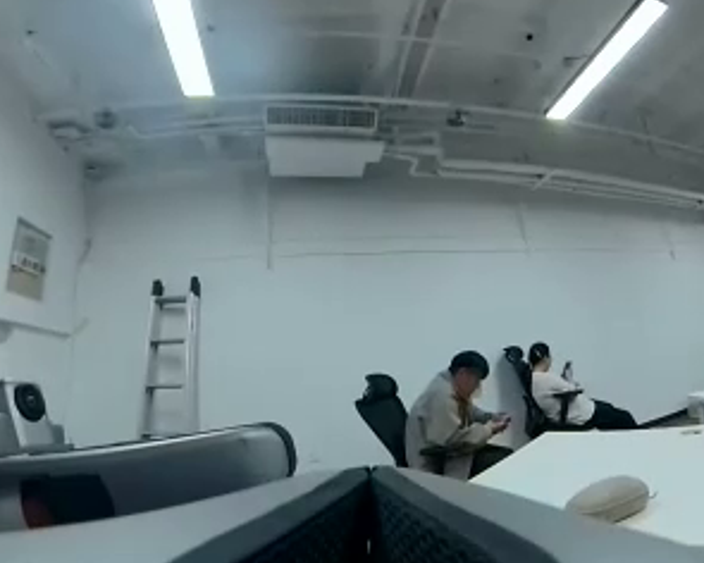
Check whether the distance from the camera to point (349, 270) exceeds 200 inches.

no

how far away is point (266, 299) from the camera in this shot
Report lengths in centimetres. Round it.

294 centimetres

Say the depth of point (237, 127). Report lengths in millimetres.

2743 millimetres

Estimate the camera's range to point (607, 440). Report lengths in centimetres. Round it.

91 centimetres

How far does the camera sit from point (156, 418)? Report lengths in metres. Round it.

2.52 metres

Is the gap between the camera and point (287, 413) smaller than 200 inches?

yes

